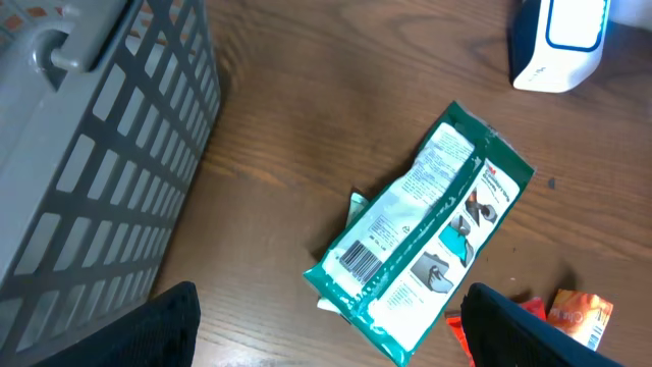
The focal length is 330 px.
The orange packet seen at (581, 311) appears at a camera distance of 13.7 inches.
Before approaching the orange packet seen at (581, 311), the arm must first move 10.6 inches to the right and 8.0 inches down.
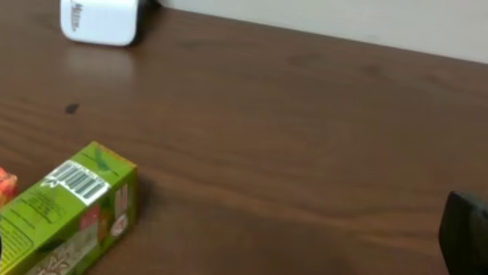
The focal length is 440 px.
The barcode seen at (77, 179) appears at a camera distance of 9.8 inches.
